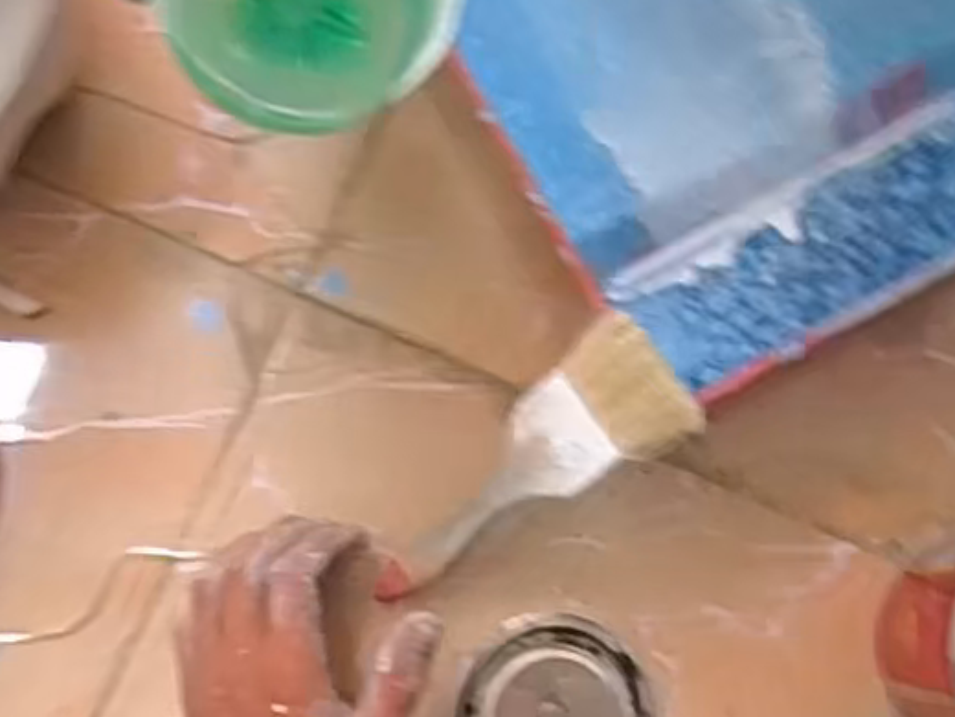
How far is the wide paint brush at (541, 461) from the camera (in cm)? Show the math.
Opposite edges: (375, 587), (699, 402)
Physical size across the view ≈ 16.5 cm
Size in the image = √((699 − 375)² + (587 − 402)²) = 373 px
Focal length ≈ 1230 px
Depth = focal length × physical size ÷ size in the image = 1230 × 16.5 ÷ 373 = 54.4 cm
